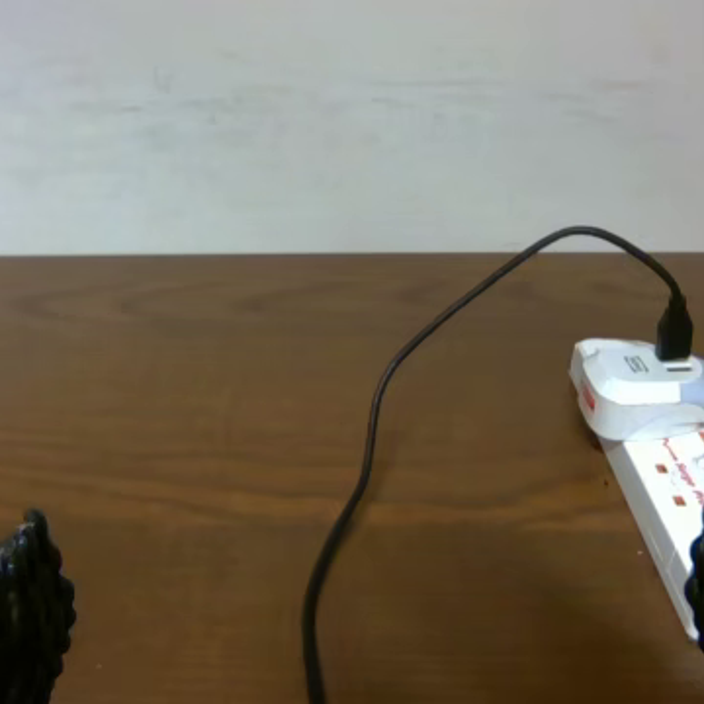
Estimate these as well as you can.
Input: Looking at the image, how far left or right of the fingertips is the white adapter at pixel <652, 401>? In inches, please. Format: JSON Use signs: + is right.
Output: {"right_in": 5.6}
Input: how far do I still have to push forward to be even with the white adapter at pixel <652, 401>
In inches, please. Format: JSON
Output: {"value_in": 8.2}
